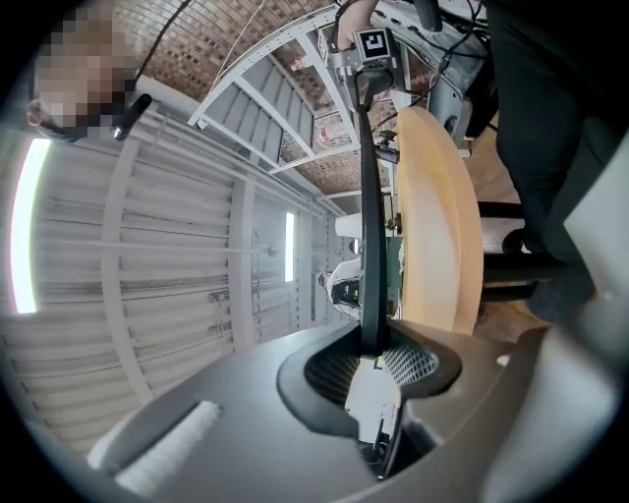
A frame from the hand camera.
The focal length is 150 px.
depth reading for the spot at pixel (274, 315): 2.86 m
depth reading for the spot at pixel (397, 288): 0.63 m
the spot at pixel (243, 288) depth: 1.94 m
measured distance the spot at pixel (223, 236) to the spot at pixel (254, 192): 0.80 m
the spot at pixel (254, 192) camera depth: 2.07 m
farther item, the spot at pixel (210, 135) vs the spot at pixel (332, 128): The spot at pixel (210, 135)
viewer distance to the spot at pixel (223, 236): 1.98 m
